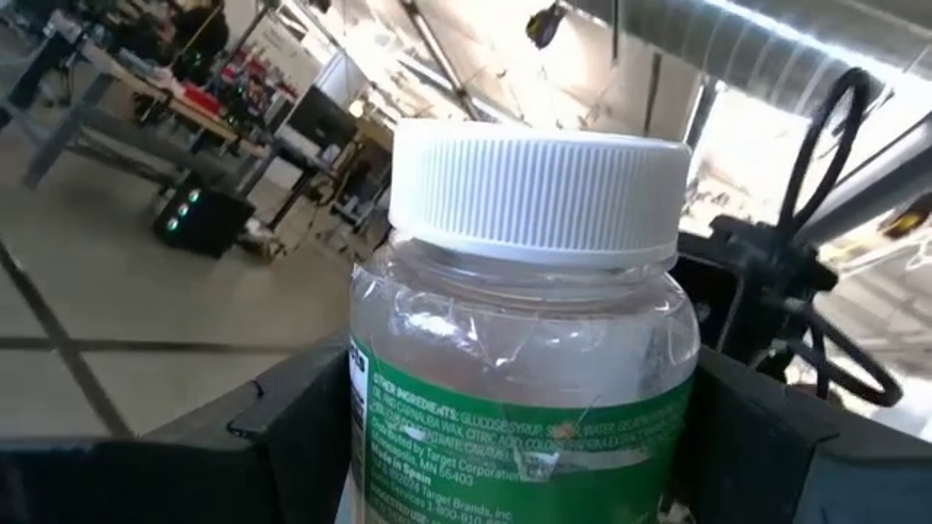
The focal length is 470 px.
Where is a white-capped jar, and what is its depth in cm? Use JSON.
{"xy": [526, 334], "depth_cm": 6.4}
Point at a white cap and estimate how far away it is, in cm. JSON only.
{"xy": [519, 194], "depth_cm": 6.4}
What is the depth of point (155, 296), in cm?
256.3
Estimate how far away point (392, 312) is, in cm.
7.1
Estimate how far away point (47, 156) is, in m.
2.645
